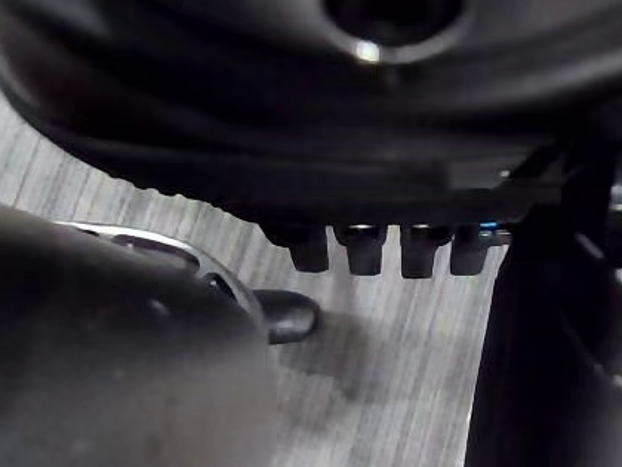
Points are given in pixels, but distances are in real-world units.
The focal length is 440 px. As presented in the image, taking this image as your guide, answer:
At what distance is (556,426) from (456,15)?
45mm

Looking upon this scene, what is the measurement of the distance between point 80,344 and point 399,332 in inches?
21.69

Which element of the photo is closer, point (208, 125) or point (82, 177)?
point (208, 125)

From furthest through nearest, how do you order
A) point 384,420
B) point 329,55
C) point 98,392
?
point 384,420, point 98,392, point 329,55

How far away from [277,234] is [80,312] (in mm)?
44

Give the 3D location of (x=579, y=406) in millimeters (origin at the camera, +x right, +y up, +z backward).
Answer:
(30, -19, -43)

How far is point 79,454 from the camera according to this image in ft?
0.230

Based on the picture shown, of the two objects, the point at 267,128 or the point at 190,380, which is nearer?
the point at 267,128

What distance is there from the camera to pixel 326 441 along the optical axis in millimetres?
579

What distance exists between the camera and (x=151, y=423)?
0.318 ft

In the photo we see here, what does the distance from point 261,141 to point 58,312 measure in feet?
0.182

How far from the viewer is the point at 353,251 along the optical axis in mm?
135

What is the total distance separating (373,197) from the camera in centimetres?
7.1

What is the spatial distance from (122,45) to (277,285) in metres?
0.568

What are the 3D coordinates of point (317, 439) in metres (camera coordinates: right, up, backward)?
(0.006, -0.281, -0.579)

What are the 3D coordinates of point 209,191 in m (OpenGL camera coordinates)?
(-0.015, 0.006, -0.073)

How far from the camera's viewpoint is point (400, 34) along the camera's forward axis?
4.7cm

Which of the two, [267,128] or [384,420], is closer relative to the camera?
[267,128]

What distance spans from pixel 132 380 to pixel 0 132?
67.6 cm

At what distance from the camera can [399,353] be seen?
59.6cm

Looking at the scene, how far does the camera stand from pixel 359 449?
57.7 cm

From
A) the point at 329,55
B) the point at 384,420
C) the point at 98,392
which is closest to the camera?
the point at 329,55

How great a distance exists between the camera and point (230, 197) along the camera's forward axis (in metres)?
0.074
